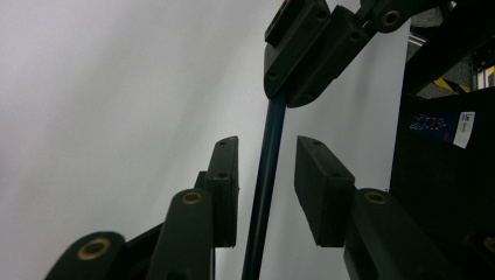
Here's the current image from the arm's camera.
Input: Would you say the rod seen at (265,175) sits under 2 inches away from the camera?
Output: no
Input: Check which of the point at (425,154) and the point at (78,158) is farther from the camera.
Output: the point at (425,154)
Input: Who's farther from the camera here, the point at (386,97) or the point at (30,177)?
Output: the point at (386,97)
